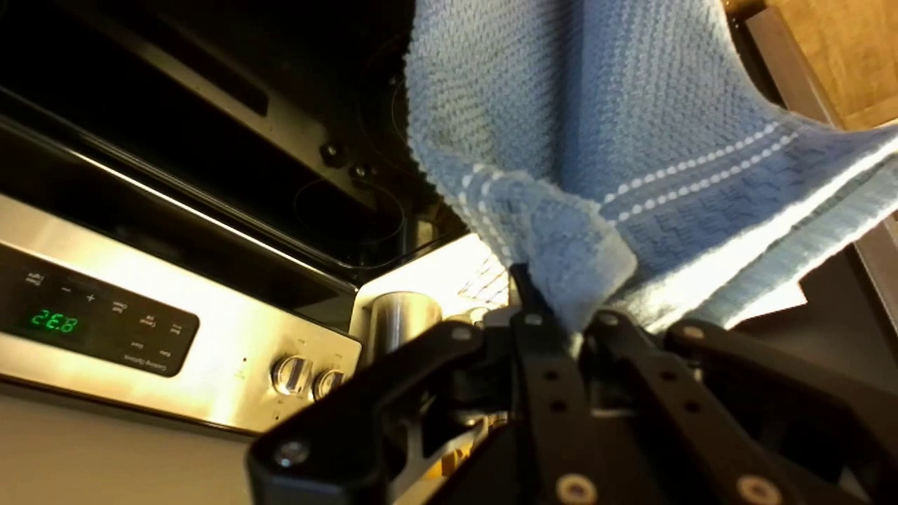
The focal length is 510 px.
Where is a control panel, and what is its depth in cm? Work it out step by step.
Pixel: (106, 316)
Edges: (75, 352), (101, 281)
Span in pixels = sqrt((101 - 75)^2 + (352 - 281)^2) = 76 px
Real span: about 7.5 cm
Depth = focal length * real span / span in pixels = 510 * 7.5 / 76 = 50.3 cm
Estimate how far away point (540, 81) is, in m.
0.179
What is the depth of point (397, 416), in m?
0.098
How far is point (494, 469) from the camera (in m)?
0.085
